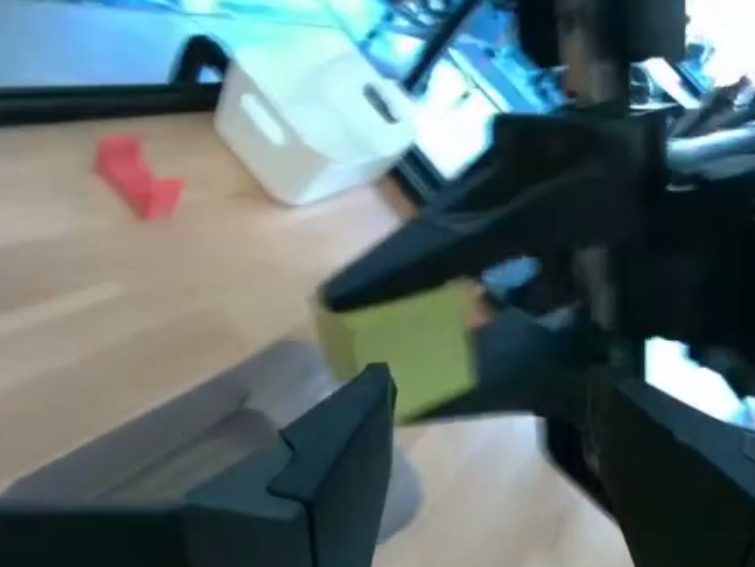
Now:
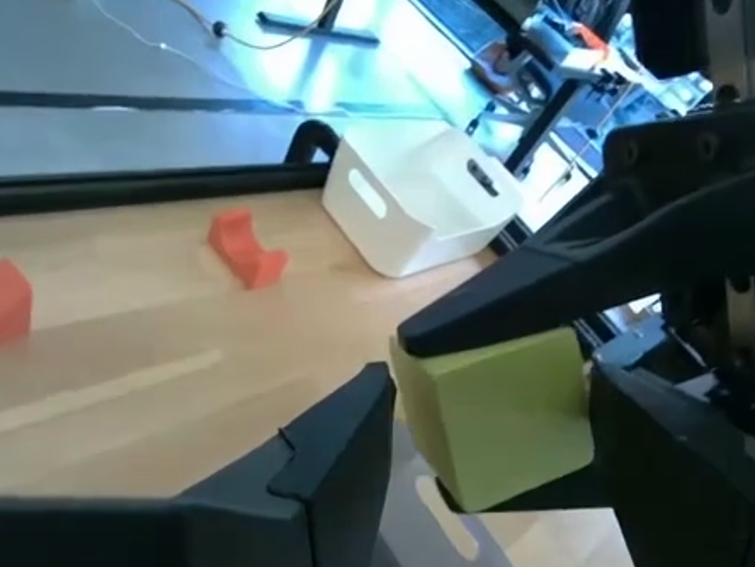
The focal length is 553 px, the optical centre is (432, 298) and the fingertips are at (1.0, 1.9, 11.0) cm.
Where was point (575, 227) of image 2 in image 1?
[463, 200]
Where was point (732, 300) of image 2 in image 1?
[576, 254]
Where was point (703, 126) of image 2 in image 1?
[553, 131]
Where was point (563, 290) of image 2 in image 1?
[455, 256]
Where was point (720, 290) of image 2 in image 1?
[565, 251]
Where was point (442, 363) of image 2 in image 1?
[359, 317]
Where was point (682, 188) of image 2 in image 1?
[537, 170]
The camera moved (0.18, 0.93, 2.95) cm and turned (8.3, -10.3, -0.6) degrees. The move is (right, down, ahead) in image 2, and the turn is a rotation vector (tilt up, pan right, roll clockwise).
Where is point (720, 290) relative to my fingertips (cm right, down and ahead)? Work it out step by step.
Match in image 1: (565, 251)
Lens distortion: small
Corrected for the turn = (565, 251) rotated by (-8.3, 10.3, 0.6) degrees = (676, 333)
Parallax in x = 676 - 720 = -44 px
Pixels from centre = 676 - 432 = 244 px
Depth = (focal length * move right - pixels from centre * move ahead) / parallax = (553 * 0.18 - 244 * 2.95) / (-44) = (99.54 - 719.8) / (-44) = -620.26 / (-44) = 14.1 cm
Right of the camera = (x - centre x) * depth / focal length = (720 - 432) * 14.1 / 553 = 7.3 cm
Down from the camera = (y - centre y) * depth / focal length = (290 - 298) * 14.1 / 553 = -0.2 cm
From the fingertips = (right, down, depth) - fingertips = (7.3, -0.2, 14.1) - (1.0, 1.9, 11.0) = (6.3, -2.1, 3.1) cm
Would closing now pinch that exact spot? no
